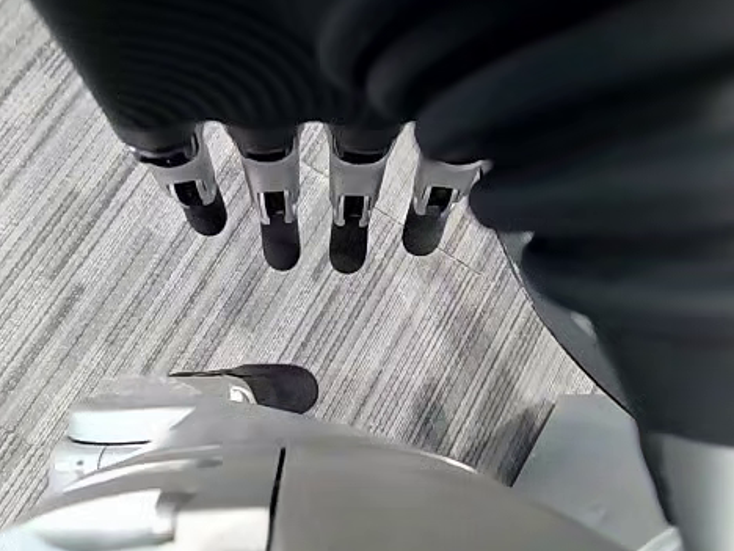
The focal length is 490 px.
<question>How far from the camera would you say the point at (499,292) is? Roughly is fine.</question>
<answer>0.67 meters.</answer>
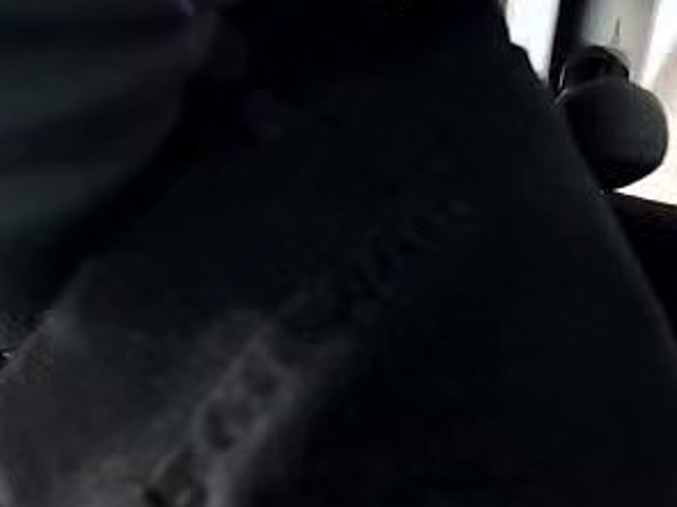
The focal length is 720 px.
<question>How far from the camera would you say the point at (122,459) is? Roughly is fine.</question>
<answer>0.07 meters.</answer>
